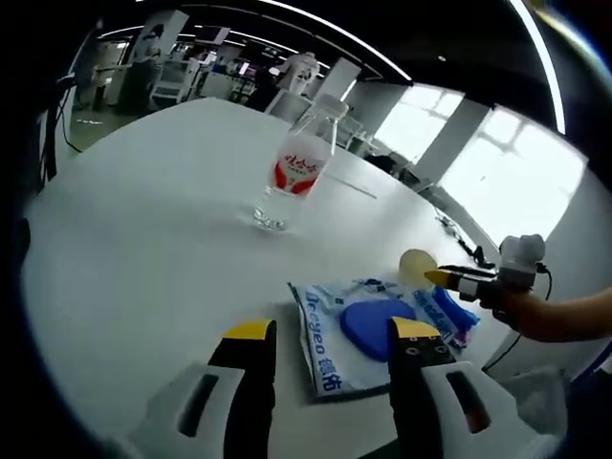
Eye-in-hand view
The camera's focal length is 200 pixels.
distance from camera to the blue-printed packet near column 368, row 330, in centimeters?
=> 18.1 cm
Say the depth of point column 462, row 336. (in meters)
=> 0.277 m
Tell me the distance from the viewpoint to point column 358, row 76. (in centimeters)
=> 454.4 cm
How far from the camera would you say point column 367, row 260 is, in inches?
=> 12.6 in
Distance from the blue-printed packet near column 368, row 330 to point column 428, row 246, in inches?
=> 19.0 in
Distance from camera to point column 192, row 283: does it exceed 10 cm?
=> yes
